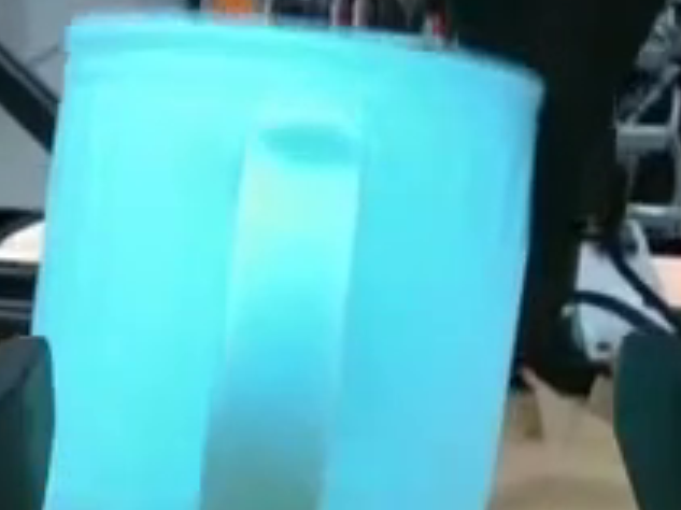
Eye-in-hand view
From the camera, how far is the handle at (288, 340)?
14.6 centimetres.

From the camera, how far is the spot at pixel (385, 153)?
15.1 centimetres.

From the camera, how far is the spot at pixel (114, 37)?
15.7 centimetres.

From the camera, how far is the spot at pixel (11, 95)?
53.5 centimetres.

